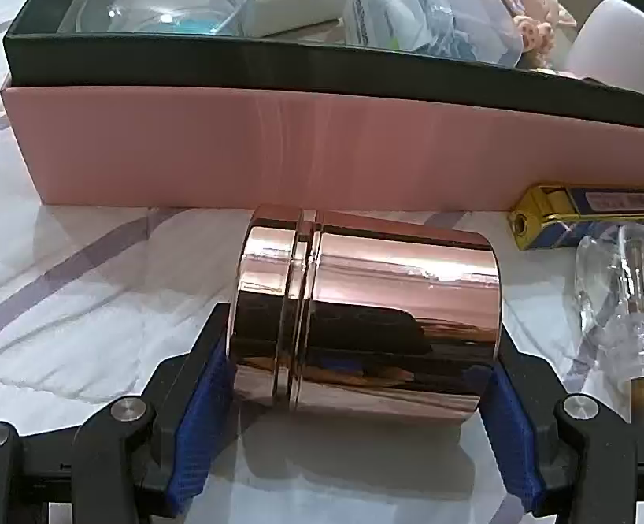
depth to the rose-gold canister at pixel [367, 314]: 9.2cm
depth to point [56, 306]: 11.5cm
depth to the pink box at pixel [360, 151]: 12.9cm
depth to the yellow-and-blue lighter at pixel [593, 213]: 15.1cm
depth to point [213, 506]: 9.9cm
